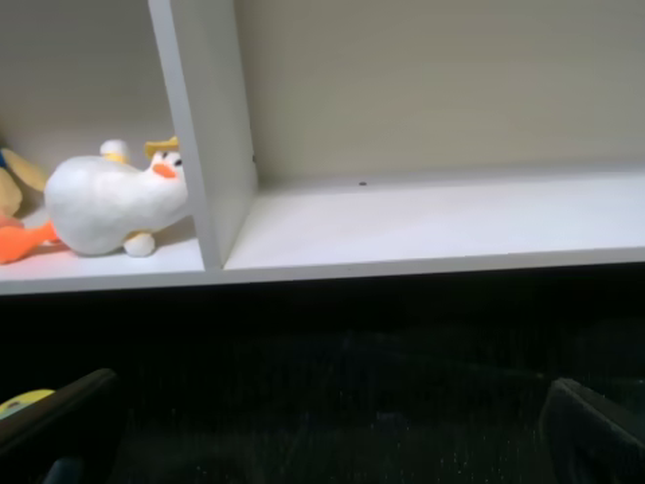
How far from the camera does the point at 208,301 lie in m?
0.436

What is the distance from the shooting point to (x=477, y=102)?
0.451m

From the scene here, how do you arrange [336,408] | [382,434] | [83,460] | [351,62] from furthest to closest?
1. [351,62]
2. [336,408]
3. [382,434]
4. [83,460]

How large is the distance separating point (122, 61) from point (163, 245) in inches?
7.75

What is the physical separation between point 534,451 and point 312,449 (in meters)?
0.138

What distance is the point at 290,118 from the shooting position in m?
0.456

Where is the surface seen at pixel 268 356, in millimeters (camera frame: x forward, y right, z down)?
(362, -45, 95)

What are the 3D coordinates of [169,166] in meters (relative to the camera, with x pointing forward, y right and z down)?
(0.330, -0.113, -0.056)

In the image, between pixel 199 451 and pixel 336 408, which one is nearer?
pixel 199 451

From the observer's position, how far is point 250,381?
0.339 meters

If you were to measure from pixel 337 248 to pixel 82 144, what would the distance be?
0.302m

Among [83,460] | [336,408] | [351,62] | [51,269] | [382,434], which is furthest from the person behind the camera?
[351,62]

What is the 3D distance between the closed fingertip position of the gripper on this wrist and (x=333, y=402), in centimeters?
23.1

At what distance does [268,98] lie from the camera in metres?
0.446

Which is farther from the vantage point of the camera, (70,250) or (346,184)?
(346,184)

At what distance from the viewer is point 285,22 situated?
1.365 ft

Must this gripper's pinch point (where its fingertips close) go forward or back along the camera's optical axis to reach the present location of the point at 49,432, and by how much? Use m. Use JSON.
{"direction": "back", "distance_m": 0.027}

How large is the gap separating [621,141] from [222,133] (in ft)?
1.393

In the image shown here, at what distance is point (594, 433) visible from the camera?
0.253 ft

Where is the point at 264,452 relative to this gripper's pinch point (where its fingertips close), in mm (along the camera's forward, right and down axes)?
(183, -40, 104)

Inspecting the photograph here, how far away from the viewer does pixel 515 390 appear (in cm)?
30.7

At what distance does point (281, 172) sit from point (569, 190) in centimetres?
28.7

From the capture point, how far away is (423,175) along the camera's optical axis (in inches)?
18.31

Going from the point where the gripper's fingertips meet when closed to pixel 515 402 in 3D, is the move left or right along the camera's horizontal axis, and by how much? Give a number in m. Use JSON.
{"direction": "right", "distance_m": 0.130}

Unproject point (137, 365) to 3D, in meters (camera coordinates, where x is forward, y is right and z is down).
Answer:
(0.369, -0.154, 0.103)

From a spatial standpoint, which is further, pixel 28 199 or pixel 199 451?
pixel 28 199

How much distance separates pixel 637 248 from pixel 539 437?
0.503 feet
